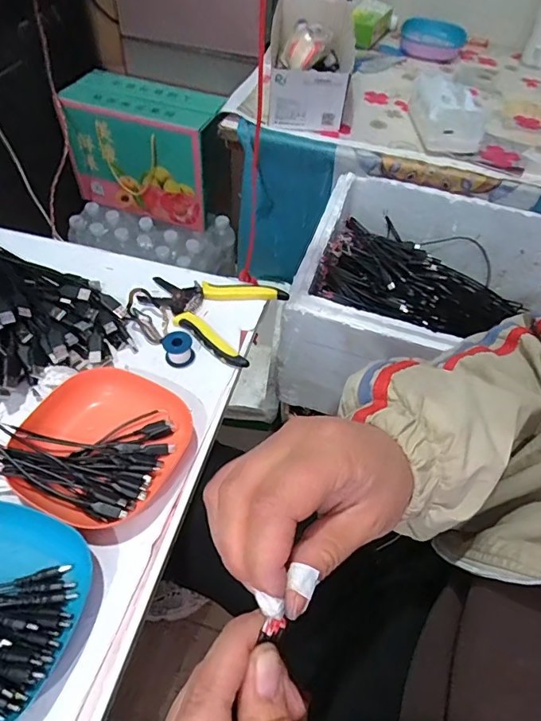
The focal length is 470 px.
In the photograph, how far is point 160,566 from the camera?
0.368 metres

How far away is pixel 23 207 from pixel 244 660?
927 mm

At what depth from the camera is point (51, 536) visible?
0.364m

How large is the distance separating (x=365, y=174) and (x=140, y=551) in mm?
651

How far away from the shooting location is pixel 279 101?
72.5 centimetres

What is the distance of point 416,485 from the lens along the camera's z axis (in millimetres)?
246

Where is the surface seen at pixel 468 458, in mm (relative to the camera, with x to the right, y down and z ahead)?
(107, 53, 250)

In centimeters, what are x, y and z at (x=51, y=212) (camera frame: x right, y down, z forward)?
(-45.1, -30.4, 95.7)

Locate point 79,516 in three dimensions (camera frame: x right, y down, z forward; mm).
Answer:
(-158, 129, 385)

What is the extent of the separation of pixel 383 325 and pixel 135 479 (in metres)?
0.336

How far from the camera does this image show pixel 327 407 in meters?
0.722

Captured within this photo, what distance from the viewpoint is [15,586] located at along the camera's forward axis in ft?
1.121

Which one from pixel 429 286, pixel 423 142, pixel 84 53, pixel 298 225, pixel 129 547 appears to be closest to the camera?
pixel 129 547

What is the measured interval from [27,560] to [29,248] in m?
0.382

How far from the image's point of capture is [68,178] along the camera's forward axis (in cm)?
107.4

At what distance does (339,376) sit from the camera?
65.7 centimetres

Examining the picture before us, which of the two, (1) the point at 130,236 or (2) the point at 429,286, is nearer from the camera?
(2) the point at 429,286

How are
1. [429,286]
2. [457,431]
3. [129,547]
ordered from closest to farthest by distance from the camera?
1. [457,431]
2. [129,547]
3. [429,286]

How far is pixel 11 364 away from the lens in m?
0.445

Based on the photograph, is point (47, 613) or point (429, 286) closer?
point (47, 613)

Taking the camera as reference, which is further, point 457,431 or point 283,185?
point 283,185

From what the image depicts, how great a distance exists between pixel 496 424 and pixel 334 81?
622 millimetres

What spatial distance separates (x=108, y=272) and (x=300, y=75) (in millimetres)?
412
